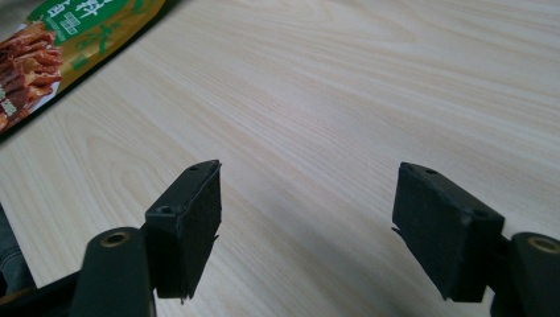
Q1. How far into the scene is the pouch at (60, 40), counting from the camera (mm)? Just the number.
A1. 264

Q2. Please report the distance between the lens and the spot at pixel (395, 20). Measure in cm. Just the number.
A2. 17.6

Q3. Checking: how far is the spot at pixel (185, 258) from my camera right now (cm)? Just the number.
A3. 6.8

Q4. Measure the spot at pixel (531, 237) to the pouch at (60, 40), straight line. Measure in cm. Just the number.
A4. 35.1

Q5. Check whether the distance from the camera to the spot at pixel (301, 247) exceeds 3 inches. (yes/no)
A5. yes

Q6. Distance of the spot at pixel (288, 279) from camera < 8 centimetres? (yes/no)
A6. no

